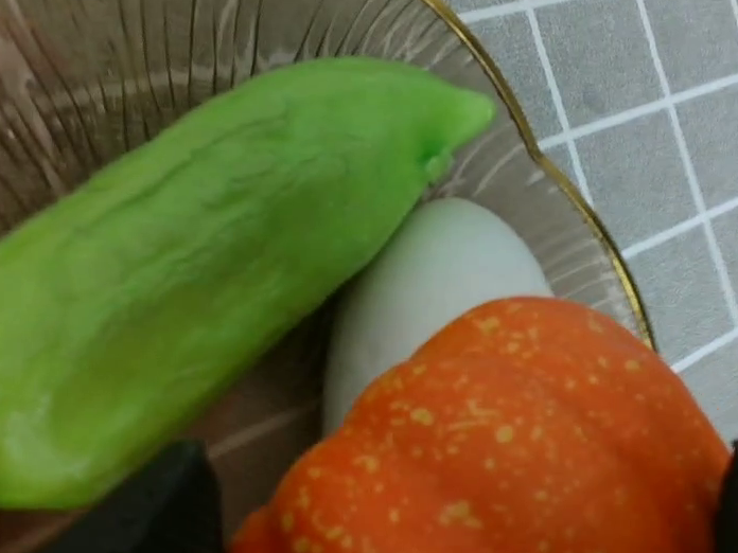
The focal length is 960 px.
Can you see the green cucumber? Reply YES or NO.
YES
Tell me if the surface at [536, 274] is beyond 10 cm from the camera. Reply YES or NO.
YES
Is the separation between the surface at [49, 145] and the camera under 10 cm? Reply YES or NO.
NO
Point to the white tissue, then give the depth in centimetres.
no white tissue in view
